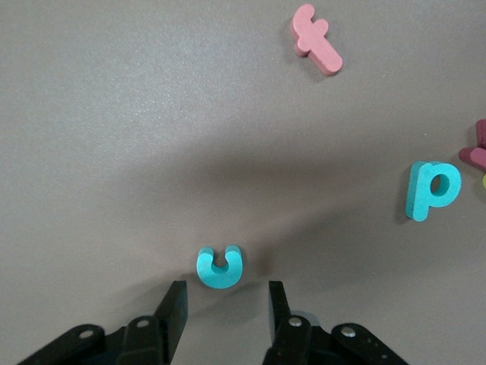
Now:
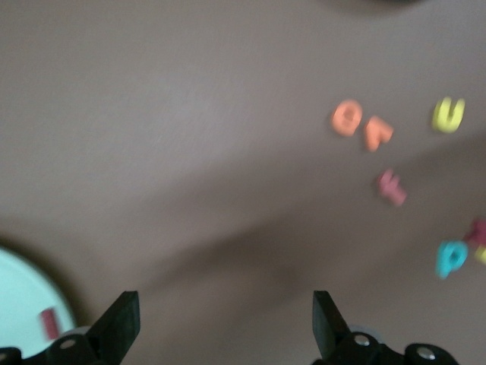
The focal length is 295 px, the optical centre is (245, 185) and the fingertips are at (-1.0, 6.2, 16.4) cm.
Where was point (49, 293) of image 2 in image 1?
out of view
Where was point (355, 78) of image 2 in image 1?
out of view
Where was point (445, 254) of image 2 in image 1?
[421, 182]
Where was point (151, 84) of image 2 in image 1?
out of view
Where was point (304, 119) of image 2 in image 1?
out of view
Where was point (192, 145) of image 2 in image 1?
out of view
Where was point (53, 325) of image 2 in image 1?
out of view
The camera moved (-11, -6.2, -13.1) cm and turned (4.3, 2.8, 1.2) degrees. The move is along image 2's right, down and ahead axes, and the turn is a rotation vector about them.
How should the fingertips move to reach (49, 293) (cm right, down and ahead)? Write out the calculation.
In image 1: out of view, so can't triangulate
Depth: about 23.5 cm
Right of the camera: about -15.8 cm
Down from the camera: about 8.7 cm
From the fingertips = (right, down, depth) - fingertips = (-15.8, 8.7, 23.5) - (-1.0, 6.2, 16.4) = (-14.8, 2.5, 7.1) cm
Between the fingers? no
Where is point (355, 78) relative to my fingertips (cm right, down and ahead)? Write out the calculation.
In image 1: out of view, so can't triangulate
Depth: about 26.4 cm
Right of the camera: about 10.0 cm
Down from the camera: about -9.7 cm
From the fingertips = (right, down, depth) - fingertips = (10.0, -9.7, 26.4) - (-1.0, 6.2, 16.4) = (11.0, -15.9, 10.0) cm
Between the fingers? no
